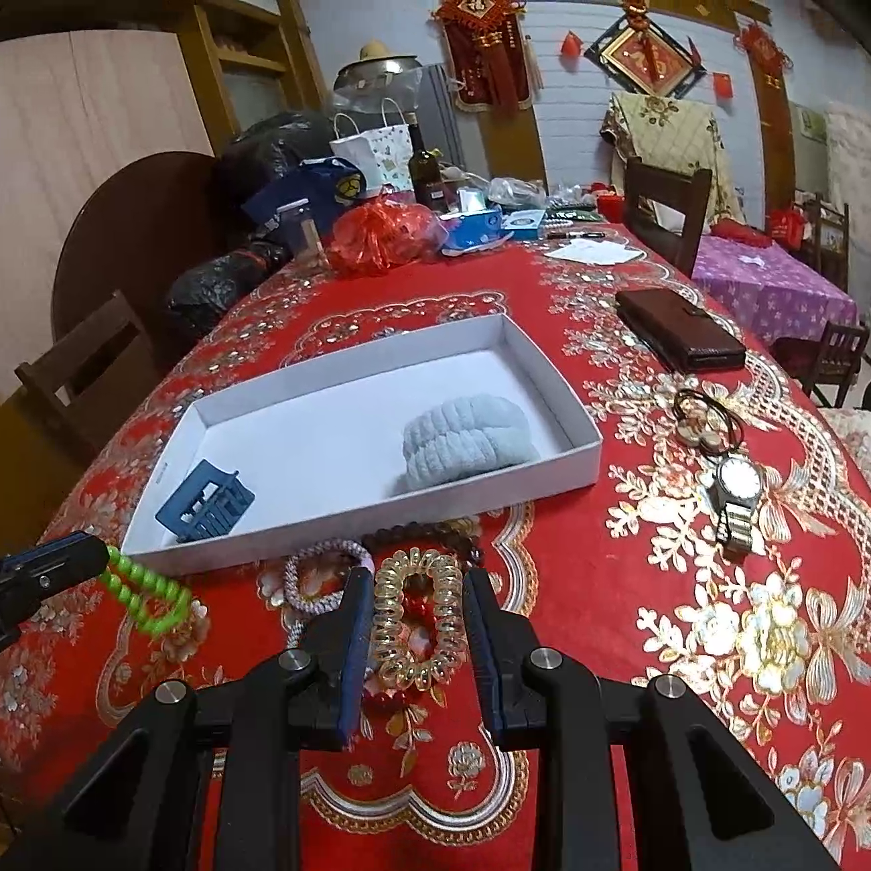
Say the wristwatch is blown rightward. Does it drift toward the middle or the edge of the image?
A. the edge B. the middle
A
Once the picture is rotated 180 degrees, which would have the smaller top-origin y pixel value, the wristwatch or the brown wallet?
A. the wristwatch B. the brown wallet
A
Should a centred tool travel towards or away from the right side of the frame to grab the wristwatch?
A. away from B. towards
B
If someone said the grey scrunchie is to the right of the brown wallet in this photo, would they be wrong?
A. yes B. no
A
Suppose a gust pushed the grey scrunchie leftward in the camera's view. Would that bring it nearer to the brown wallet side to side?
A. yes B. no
B
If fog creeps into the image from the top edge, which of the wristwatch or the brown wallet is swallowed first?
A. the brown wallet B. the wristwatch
A
